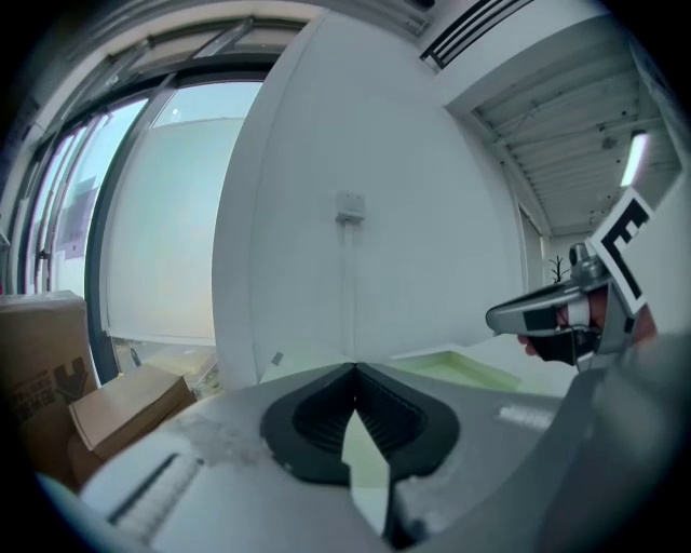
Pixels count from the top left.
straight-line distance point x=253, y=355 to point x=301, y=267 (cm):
27
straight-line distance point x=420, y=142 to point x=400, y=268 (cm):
69
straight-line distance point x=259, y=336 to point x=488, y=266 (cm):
121
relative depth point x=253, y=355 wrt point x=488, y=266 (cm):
-47
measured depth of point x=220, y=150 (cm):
56
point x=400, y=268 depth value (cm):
56
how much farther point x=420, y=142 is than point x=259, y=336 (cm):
26
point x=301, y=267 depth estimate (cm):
43
